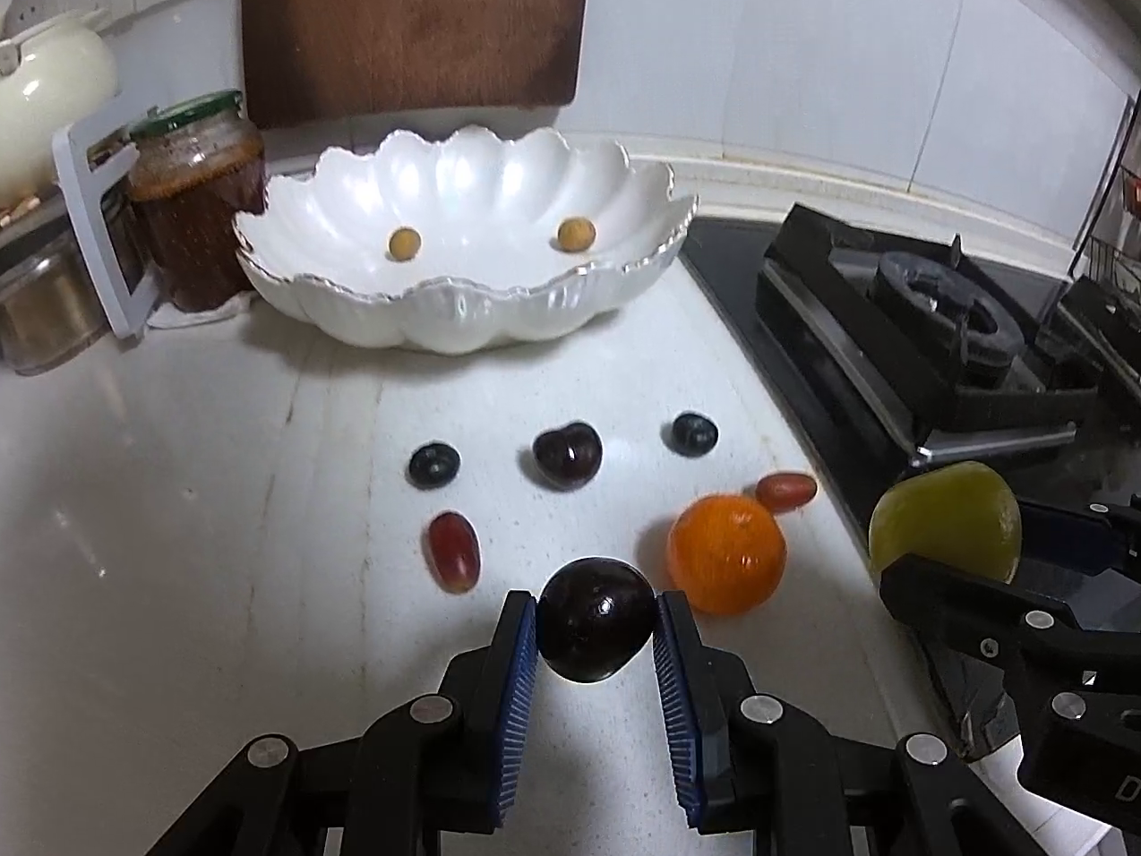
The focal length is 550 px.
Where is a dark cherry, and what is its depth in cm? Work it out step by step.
Position in the image: (568, 456)
Edge pixels: (537, 467), (602, 446)
Span in the image = sqrt((602 - 537)**2 + (467 - 446)**2) = 68 px
Physical span ~ 2.8 cm
Distance = focal length * physical span / span in the image = 550 * 2.8 / 68 = 22.6 cm
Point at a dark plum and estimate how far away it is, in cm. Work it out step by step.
Position in the image: (597, 620)
Edge pixels: (546, 663), (638, 571)
Span in the image = sqrt((638 - 546)**2 + (663 - 571)**2) = 130 px
Physical span ~ 2.9 cm
Distance = focal length * physical span / span in the image = 550 * 2.9 / 130 = 12.3 cm
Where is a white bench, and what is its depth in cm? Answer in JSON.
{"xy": [154, 575], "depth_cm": 18.0}
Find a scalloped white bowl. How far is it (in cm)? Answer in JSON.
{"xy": [458, 306], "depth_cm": 21.8}
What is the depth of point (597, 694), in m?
0.176
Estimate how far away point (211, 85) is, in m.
0.293
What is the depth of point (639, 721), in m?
0.170
